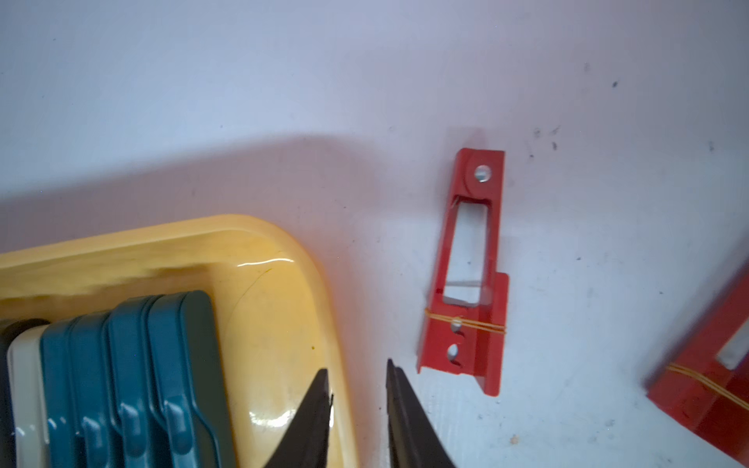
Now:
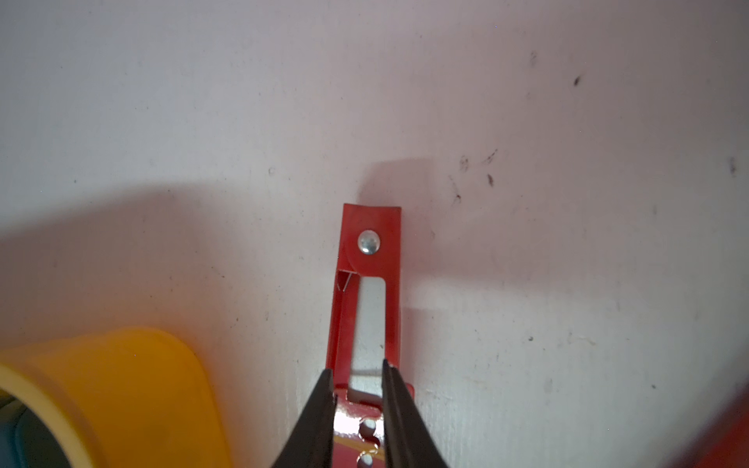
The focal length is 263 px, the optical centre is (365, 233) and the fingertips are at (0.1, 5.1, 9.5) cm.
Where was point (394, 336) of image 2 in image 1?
[493, 244]
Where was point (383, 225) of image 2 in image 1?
[491, 163]
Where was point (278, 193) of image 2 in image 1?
[395, 145]
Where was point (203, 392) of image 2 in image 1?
[327, 294]
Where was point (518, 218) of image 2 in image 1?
[572, 173]
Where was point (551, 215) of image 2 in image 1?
[595, 172]
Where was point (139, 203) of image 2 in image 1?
[277, 147]
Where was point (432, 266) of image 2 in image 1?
[510, 205]
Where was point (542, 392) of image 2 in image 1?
[585, 297]
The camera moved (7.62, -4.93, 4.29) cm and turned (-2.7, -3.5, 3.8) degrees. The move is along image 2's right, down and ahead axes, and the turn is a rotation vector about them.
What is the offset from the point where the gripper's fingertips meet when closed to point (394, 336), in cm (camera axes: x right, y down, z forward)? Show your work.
Same point in image 1: (493, 244)
Lens distortion: small
Corrected for the turn = (493, 244) rotated by (2.7, 3.5, -3.8) degrees = (514, 222)
Parallax in x = 514 − 394 = 120 px
Pixels from centre = 514 − 365 = 149 px
Depth = (focal length × move right − pixels from centre × move ahead) ÷ parallax = (263 × 7.62 − 149 × 4.29) ÷ 120 = (2004.06 − 639.21) ÷ 120 = 1364.85 ÷ 120 = 11.4 cm
Right of the camera ≈ 1.3 cm
Down from the camera ≈ 4.1 cm
From the fingertips = (right, down, depth) − fingertips = (1.3, 4.1, 11.4) − (0.1, 5.1, 9.5) = (1.2, -1.0, 1.9) cm
Would closing now pinch that exact spot? no
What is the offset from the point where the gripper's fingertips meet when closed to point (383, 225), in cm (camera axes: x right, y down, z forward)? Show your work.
Same point in image 1: (491, 163)
Lens distortion: small
Corrected for the turn = (491, 163) rotated by (2.7, 3.5, -3.8) degrees = (508, 138)
Parallax in x = 508 − 383 = 125 px
Pixels from centre = 508 − 365 = 143 px
Depth = (focal length × move right − pixels from centre × move ahead) ÷ parallax = (263 × 7.62 − 143 × 4.29) ÷ 125 = (2004.06 − 613.47) ÷ 125 = 1390.59 ÷ 125 = 11.1 cm
Right of the camera = (x − centre x) × depth ÷ focal length = (383 − 365) × 11.1 ÷ 263 = 0.8 cm
Down from the camera = (y − centre y) × depth ÷ focal length = (225 − 233) × 11.1 ÷ 263 = -0.3 cm
From the fingertips = (right, down, depth) − fingertips = (0.8, -0.3, 11.1) − (0.1, 5.1, 9.5) = (0.7, -5.4, 1.6) cm
Would closing now pinch that exact spot? no
